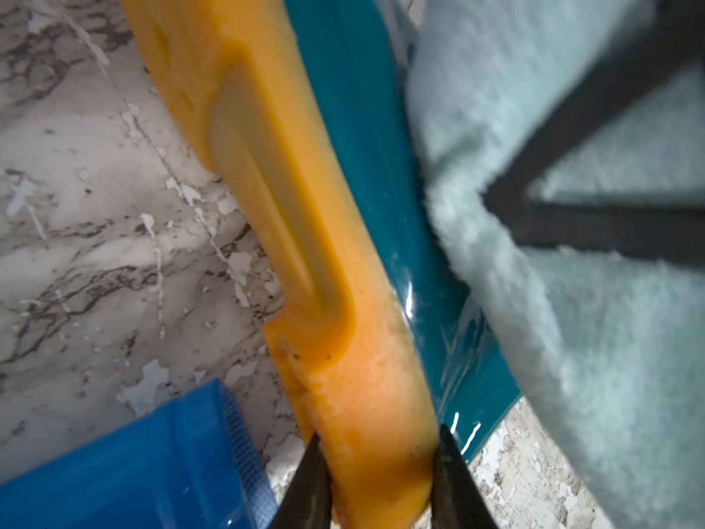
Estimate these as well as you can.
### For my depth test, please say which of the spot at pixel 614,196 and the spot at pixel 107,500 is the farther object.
the spot at pixel 107,500

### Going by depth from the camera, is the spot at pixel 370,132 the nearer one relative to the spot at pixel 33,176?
yes

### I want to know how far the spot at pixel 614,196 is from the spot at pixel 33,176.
0.156 metres

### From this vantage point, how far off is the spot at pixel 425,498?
0.077 metres

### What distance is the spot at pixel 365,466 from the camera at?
0.071 metres

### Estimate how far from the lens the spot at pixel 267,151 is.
0.064 metres

